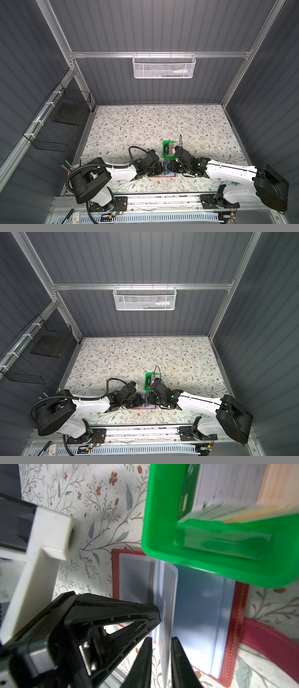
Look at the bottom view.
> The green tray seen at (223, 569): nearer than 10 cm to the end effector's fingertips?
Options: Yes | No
Yes
